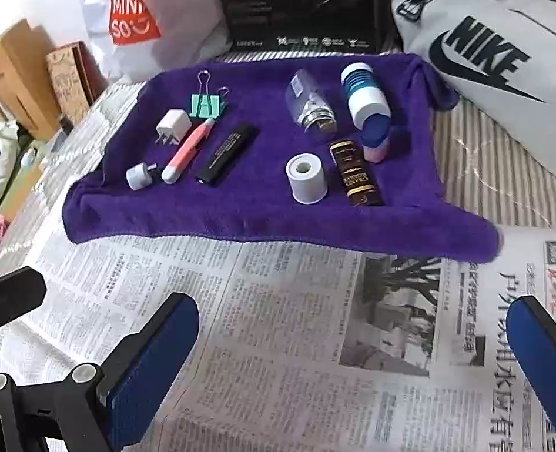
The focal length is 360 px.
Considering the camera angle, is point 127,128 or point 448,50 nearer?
point 448,50

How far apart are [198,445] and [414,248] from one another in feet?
0.674

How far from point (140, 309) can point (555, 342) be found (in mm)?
288

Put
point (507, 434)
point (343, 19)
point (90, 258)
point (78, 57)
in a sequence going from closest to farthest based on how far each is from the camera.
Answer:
point (507, 434), point (90, 258), point (343, 19), point (78, 57)

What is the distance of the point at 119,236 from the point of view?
0.335 meters

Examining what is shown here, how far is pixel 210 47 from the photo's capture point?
46.6cm

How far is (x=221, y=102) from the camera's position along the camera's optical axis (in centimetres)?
39.5

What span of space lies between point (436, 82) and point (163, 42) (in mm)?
347

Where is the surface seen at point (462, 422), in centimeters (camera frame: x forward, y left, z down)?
(17.7, -10.5, 12.5)

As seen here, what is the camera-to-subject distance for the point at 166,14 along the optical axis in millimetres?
385

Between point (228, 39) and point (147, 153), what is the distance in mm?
215

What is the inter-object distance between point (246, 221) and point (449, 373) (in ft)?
0.591

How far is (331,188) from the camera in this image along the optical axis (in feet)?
0.978

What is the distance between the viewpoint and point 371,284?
249 millimetres

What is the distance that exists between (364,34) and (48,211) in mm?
452

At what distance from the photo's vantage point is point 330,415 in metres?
0.205

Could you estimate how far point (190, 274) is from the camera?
292mm

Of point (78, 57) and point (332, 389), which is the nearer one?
point (332, 389)

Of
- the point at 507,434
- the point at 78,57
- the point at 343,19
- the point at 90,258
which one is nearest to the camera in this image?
the point at 507,434

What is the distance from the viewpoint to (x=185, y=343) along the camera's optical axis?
0.352 feet

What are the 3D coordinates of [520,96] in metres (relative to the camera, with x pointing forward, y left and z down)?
(0.238, -0.200, -0.108)

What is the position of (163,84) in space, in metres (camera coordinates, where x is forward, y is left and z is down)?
(0.424, 0.153, -0.174)

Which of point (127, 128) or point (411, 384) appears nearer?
point (411, 384)
